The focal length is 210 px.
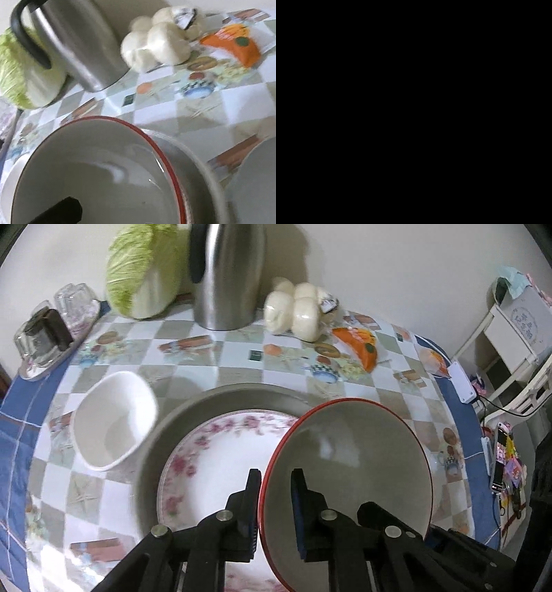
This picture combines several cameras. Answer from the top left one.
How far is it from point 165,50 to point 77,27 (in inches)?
6.22

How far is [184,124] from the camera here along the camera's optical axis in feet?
0.93

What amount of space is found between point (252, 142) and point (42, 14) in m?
0.38

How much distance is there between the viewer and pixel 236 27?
1.013 ft

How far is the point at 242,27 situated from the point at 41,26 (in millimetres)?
334

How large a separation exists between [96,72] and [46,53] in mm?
114

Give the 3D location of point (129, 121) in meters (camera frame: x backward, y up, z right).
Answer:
(-0.331, -0.014, -0.013)

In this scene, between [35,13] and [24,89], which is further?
[24,89]

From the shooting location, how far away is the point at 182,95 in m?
0.32

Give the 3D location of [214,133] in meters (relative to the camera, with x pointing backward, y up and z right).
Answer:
(-0.253, -0.024, 0.095)

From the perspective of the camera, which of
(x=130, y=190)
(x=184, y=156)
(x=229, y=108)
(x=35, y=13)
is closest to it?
(x=130, y=190)

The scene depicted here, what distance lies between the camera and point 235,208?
0.14 m

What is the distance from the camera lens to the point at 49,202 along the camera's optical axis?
0.14 metres

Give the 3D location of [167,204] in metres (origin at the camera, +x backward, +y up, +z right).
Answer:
(-0.124, -0.058, 0.018)

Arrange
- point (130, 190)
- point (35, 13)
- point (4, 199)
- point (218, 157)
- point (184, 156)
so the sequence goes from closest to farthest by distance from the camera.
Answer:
point (130, 190) → point (184, 156) → point (218, 157) → point (4, 199) → point (35, 13)

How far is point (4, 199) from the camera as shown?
0.29m

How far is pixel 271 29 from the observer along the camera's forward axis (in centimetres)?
34.2

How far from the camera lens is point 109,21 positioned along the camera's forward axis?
0.40 m

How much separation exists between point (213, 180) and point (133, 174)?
2.82 inches

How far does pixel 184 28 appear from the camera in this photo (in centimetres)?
35.9

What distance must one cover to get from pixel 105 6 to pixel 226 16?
0.850 feet

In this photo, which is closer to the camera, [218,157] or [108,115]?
[218,157]

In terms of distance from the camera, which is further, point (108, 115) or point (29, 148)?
point (29, 148)
